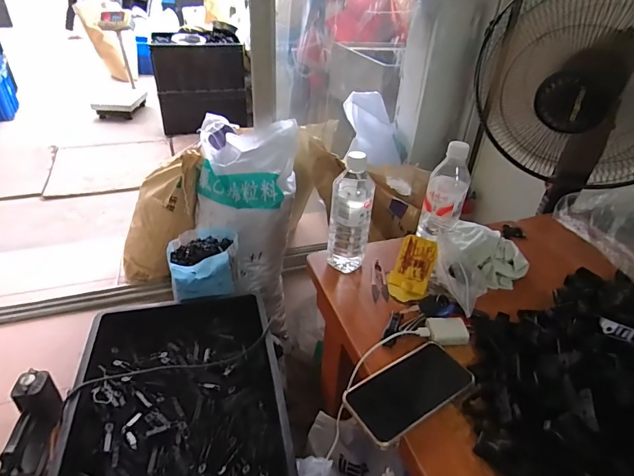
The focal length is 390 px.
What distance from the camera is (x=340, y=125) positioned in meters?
1.853

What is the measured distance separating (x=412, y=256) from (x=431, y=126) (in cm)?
122.7

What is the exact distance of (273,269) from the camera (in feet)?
4.265

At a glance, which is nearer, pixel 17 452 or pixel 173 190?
pixel 17 452

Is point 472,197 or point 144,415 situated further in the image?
point 472,197

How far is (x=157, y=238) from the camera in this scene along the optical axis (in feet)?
4.550

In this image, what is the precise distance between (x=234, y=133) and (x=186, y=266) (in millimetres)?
515

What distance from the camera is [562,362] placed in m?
0.488

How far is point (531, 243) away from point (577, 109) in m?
0.298

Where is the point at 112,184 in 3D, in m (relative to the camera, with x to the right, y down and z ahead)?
(-1.180, -0.311, 2.265)

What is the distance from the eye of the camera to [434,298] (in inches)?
24.57

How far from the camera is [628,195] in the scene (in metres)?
0.872

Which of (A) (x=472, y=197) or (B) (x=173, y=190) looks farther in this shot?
(A) (x=472, y=197)

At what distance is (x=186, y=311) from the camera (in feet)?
3.511

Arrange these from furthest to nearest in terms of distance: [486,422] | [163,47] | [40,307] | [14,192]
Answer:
1. [163,47]
2. [14,192]
3. [40,307]
4. [486,422]

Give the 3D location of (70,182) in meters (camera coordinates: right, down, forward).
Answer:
(-1.394, -0.313, 2.220)

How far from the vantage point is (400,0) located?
244.7 cm

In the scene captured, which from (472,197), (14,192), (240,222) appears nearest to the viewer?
(240,222)

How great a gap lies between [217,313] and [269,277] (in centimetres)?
27.4

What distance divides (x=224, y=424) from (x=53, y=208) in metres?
1.778

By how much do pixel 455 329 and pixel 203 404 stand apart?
0.564m

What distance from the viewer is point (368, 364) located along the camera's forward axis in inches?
21.25

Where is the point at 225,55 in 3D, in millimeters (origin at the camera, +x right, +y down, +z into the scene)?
(-589, -1171, 2517)
